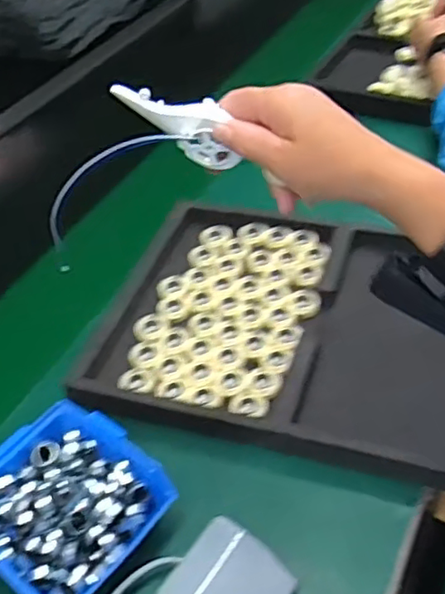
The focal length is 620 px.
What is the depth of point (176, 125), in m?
0.426
